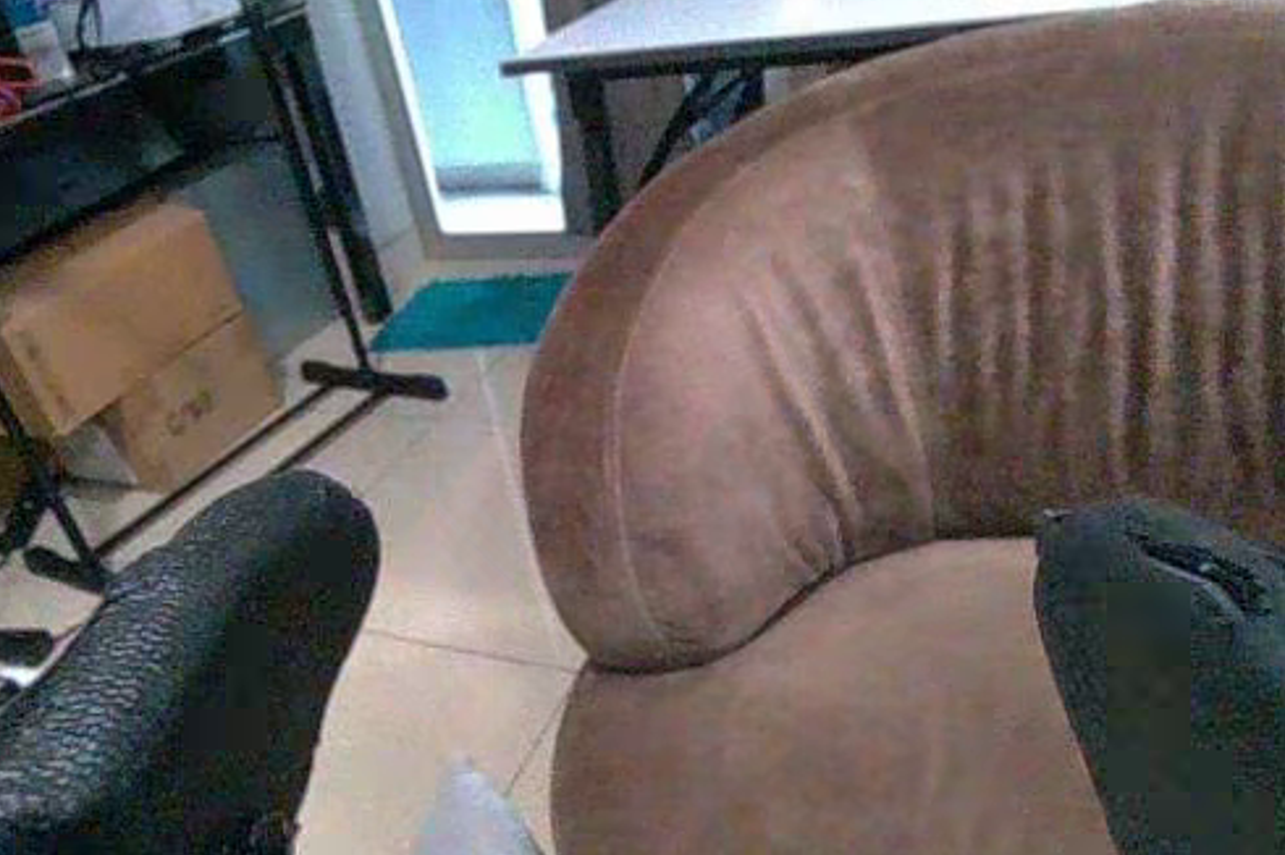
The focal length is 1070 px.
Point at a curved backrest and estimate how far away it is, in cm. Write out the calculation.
Pixel: (1013, 274)
Endpoints: (963, 37), (1011, 533)
Apparent size = √((1011 − 963)² + (533 − 37)²) = 498 px
Real size ≈ 38.4 cm
Distance = focal length × real size / apparent size = 1070 × 38.4 / 498 = 82.5 cm
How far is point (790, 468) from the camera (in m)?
0.773
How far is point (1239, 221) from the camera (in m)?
0.721
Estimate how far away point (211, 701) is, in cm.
6.9
